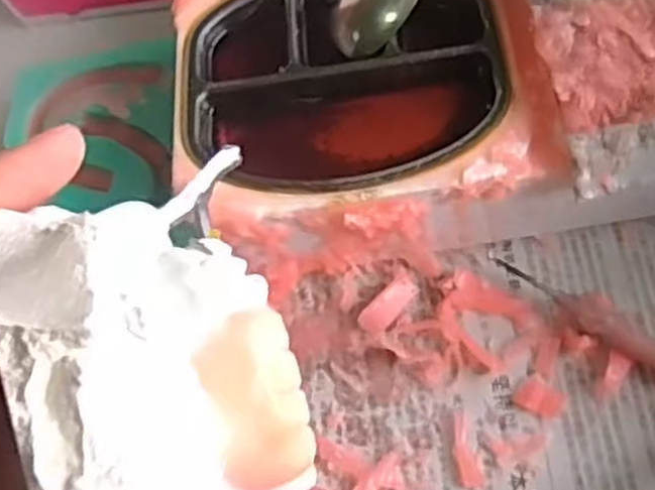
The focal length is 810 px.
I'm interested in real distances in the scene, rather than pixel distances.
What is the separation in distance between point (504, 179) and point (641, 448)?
0.10 m

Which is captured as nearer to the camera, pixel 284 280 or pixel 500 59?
pixel 500 59

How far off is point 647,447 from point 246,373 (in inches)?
7.08

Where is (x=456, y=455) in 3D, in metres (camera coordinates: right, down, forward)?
(0.043, 0.068, 0.273)

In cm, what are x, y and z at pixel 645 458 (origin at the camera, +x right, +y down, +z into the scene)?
(10.4, 6.9, 26.2)

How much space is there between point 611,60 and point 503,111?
39 millimetres

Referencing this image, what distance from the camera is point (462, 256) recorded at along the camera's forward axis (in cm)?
30.0

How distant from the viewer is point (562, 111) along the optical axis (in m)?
0.25

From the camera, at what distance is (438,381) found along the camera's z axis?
285mm

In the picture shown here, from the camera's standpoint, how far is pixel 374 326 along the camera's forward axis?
29.4cm

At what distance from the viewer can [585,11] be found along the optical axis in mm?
253

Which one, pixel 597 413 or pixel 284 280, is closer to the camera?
pixel 597 413

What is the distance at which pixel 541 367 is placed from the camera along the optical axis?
0.28 meters

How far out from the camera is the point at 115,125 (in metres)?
0.33

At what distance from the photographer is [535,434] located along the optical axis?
0.890 feet

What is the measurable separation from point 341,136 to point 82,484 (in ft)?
0.61

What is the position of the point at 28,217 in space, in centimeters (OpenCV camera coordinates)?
(-5.4, -0.6, 16.1)

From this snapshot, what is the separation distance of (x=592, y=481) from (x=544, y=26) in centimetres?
14.9

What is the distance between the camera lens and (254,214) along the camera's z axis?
0.26 metres

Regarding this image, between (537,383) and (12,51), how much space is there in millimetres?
272
